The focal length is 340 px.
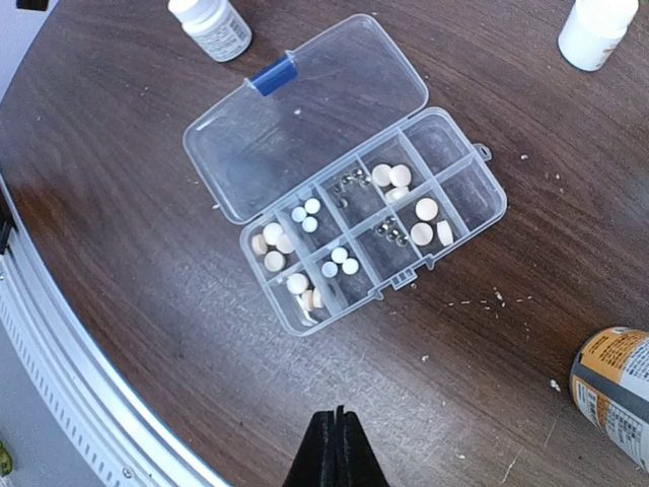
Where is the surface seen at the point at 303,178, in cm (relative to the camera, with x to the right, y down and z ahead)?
(-1.5, -3.5, 19.2)

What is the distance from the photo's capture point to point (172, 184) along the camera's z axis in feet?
0.71

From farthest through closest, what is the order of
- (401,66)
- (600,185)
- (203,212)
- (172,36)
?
(172,36) > (203,212) > (401,66) > (600,185)

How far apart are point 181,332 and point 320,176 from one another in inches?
5.29

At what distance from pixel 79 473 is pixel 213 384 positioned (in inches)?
9.27

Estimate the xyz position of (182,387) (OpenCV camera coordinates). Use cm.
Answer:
(-9.9, 9.8, 20.2)

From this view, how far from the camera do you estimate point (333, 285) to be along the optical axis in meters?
0.18

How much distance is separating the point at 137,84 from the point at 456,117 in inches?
9.82

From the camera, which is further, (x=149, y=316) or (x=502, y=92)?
(x=149, y=316)

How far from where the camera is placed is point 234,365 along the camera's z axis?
193 millimetres

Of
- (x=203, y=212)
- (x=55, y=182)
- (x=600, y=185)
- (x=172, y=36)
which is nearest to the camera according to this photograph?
(x=600, y=185)

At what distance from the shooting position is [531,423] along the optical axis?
14.7 centimetres

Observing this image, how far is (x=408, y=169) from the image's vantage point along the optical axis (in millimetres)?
168

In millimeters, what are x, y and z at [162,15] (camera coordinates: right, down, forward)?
(-152, -206, 242)

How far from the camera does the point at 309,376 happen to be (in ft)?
0.59

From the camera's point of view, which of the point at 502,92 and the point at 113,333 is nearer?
the point at 502,92

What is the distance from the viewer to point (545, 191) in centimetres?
15.7

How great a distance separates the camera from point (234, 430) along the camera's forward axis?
190mm

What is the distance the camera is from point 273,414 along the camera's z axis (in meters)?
0.18

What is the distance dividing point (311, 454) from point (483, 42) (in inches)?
8.67

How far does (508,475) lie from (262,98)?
27.3 cm

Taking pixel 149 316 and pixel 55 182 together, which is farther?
pixel 55 182

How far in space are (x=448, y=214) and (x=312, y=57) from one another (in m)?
0.13
